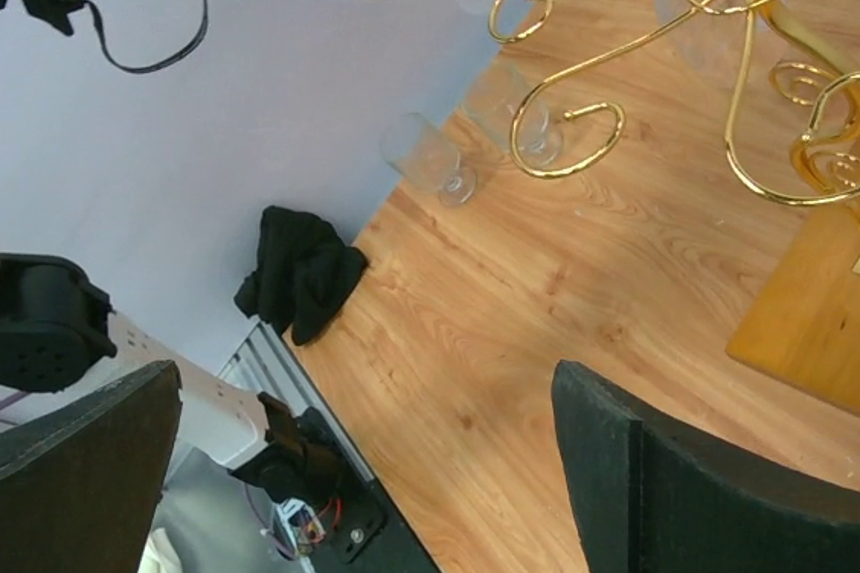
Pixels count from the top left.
Which way along the image's horizontal axis does the base block near (x=847, y=336) need to go to meet the black cloth near (x=304, y=279)? Reply with left or right. Left.
camera-relative depth of the base block near (x=847, y=336) versus the black cloth near (x=304, y=279): closer or farther? Closer.
Can you confirm whether the black cloth near (x=304, y=279) is wider than 80 millimetres? (yes/no) Yes.
